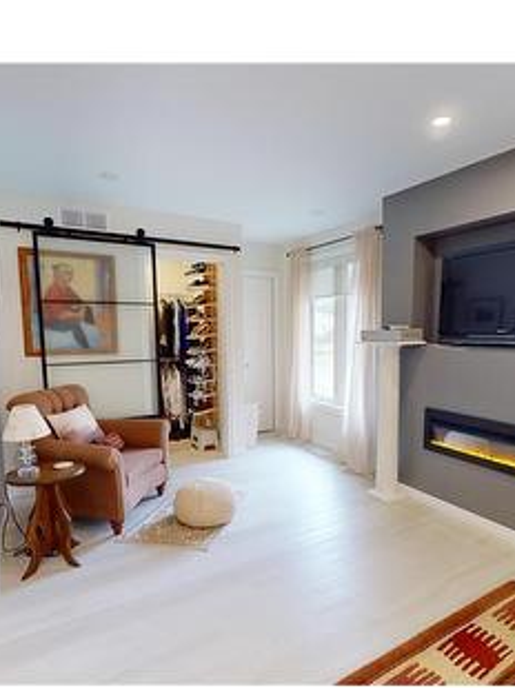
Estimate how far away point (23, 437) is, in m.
2.055
